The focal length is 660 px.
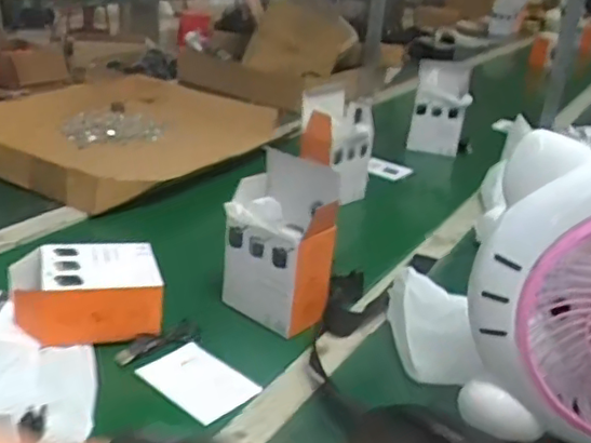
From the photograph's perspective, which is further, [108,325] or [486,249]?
[108,325]

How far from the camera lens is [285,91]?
5.439 feet

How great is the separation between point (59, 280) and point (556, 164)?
18.06 inches

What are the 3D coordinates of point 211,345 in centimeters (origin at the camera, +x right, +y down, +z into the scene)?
(-12.7, 18.7, 98.8)

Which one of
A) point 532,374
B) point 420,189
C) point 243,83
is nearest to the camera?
point 532,374

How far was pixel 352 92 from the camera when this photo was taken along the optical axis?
196.7 centimetres

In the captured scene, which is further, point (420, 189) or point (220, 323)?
point (420, 189)

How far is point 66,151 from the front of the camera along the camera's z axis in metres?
1.169

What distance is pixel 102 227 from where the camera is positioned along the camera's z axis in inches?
37.56

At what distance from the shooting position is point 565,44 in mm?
1849

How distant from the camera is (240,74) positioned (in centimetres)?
171.7

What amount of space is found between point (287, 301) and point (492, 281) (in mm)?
223

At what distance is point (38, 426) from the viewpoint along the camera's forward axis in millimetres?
528

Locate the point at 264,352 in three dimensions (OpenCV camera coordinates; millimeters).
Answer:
(-45, 187, 936)

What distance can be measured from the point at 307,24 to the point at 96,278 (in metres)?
1.162

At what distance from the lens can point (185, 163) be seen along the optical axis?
1206mm

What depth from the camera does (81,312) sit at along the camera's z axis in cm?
64.3

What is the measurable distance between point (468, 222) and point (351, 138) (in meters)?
0.227

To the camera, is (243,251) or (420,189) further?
(420,189)

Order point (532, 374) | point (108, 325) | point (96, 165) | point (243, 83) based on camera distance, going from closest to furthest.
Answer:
point (532, 374)
point (108, 325)
point (96, 165)
point (243, 83)

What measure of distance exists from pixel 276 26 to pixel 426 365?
3.928ft

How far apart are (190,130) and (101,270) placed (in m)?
0.711

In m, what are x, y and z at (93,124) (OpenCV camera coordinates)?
(-0.391, -0.187, 1.259)
